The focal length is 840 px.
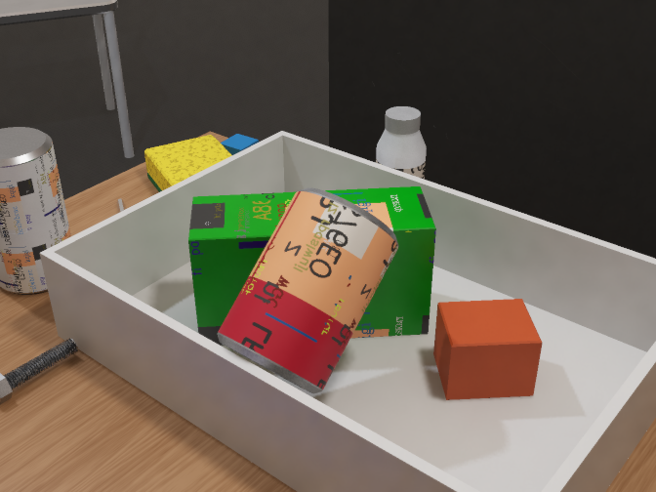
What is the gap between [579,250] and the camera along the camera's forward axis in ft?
1.982

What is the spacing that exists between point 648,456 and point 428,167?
0.588 m

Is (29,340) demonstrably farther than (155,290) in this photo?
No

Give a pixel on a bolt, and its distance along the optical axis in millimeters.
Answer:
(26, 371), 572 millimeters

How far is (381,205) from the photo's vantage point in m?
0.598

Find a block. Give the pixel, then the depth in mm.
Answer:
[486,348], 540 mm

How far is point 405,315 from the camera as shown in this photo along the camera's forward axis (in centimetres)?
61.1

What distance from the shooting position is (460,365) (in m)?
0.546

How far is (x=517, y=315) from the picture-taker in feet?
1.846

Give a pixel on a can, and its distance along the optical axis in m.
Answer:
(17, 203), 0.623 m

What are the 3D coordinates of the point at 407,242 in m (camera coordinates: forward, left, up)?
(0.577, -0.055, 0.002)

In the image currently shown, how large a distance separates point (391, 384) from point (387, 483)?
141 mm

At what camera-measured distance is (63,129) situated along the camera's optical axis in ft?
8.599

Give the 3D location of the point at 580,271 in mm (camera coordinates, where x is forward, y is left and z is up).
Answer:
(611, -183, -19)

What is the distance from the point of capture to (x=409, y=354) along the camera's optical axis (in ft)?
1.977

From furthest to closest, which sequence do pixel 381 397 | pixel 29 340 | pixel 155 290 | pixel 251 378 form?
pixel 155 290 → pixel 29 340 → pixel 381 397 → pixel 251 378

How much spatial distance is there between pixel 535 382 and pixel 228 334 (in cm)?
21.0

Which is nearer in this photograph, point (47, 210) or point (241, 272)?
point (241, 272)

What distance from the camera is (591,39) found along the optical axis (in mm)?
858

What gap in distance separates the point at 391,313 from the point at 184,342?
167 millimetres
